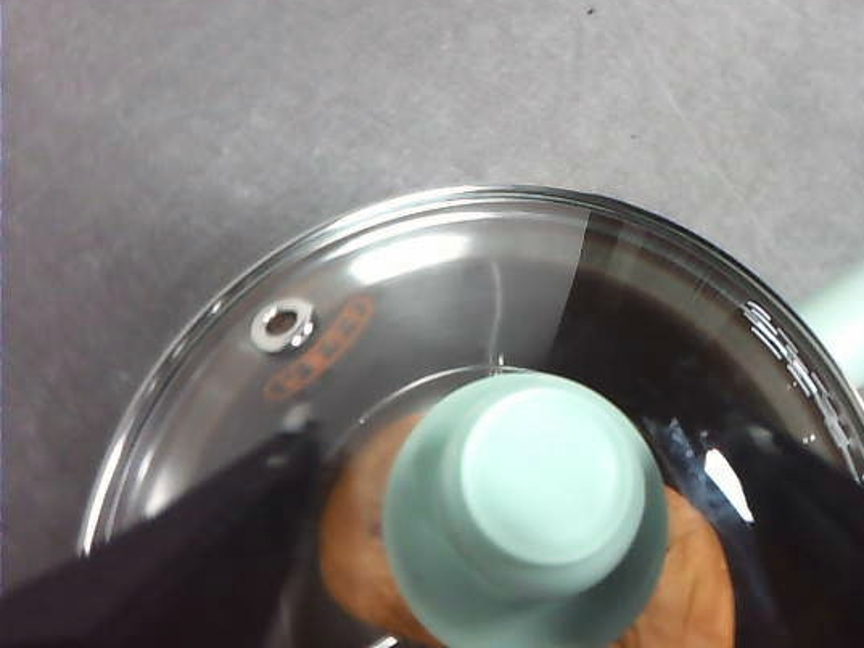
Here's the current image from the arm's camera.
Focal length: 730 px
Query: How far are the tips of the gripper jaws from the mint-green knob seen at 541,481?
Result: 19 mm
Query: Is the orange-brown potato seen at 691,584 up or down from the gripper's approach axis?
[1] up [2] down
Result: 2
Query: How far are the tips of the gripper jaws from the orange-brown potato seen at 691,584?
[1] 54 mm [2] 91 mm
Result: 1
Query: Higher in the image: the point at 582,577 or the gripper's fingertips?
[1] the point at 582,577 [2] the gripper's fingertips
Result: 2
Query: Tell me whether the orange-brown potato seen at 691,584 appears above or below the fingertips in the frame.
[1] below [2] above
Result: 1
